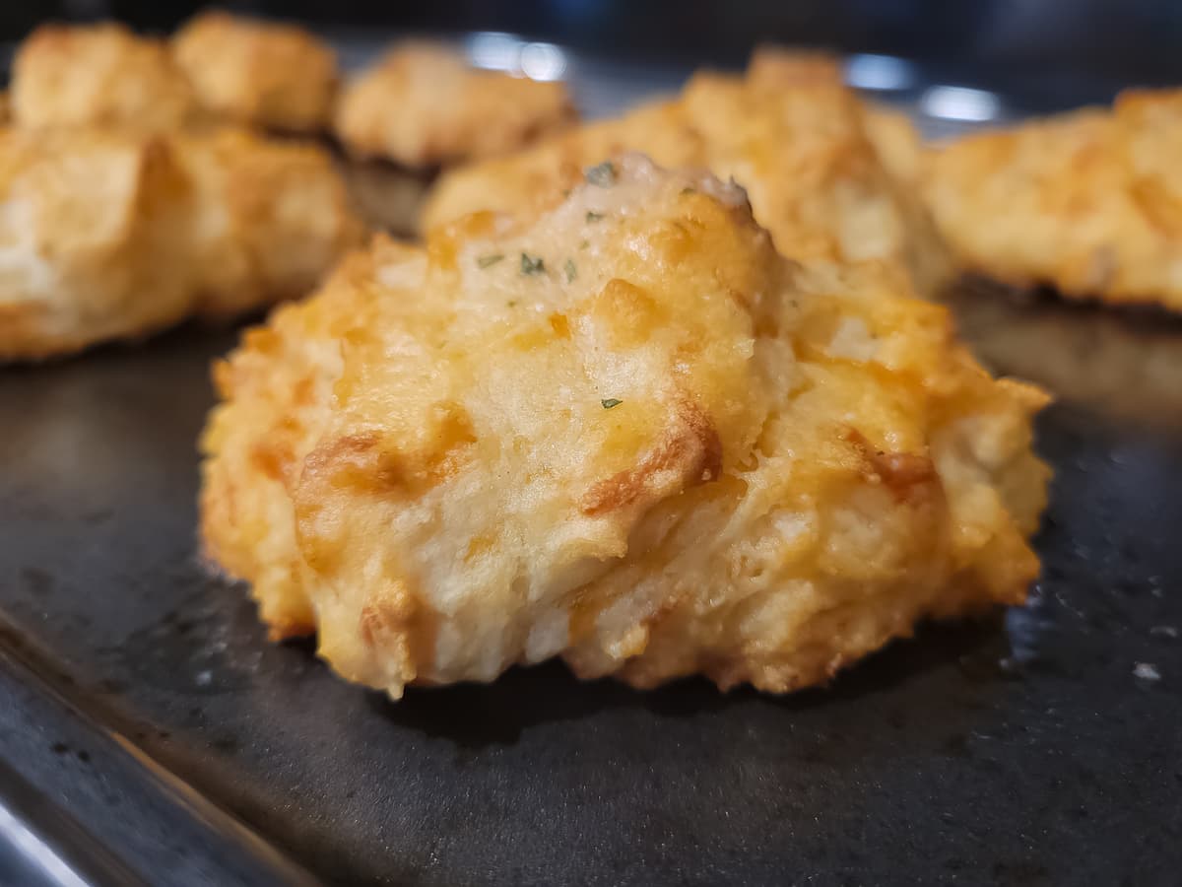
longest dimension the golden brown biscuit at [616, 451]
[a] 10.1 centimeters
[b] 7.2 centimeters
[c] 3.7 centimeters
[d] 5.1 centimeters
[b] 7.2 centimeters
